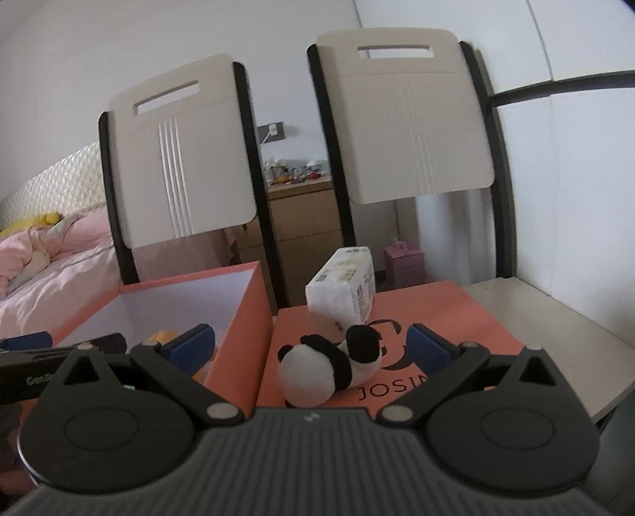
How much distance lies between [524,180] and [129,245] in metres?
0.783

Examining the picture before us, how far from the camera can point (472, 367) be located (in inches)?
2.74

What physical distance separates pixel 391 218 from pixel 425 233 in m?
0.366

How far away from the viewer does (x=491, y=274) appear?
0.631 meters

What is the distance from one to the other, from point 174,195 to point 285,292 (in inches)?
11.03

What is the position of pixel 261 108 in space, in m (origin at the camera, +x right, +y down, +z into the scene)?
(-0.226, -0.701, 1.270)

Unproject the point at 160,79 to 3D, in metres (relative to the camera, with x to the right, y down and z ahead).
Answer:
(-0.299, -0.356, 0.462)

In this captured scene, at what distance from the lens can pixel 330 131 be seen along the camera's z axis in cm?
46.3

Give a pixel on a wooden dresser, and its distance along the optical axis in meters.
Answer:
(302, 222), 0.990 meters

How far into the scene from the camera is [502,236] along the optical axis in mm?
494

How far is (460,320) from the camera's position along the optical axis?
0.351 metres

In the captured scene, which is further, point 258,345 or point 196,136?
point 196,136

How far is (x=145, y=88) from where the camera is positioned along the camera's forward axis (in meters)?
0.465

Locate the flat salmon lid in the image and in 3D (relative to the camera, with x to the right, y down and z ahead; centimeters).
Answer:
[457, 318], at (19.9, 8.3, 35.7)

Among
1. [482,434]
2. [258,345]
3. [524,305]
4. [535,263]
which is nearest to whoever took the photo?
[482,434]

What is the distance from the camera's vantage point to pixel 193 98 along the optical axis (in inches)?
18.48

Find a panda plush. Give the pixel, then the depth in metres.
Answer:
[330,365], 0.256 metres

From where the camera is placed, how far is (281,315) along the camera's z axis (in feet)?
1.559

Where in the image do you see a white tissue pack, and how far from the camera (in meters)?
(345, 284), 0.322 meters

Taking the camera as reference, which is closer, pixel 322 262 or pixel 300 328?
pixel 300 328

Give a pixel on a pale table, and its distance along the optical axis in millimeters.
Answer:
(556, 337), 290 millimeters

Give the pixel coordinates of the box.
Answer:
(254, 314)

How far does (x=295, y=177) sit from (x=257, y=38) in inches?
30.37
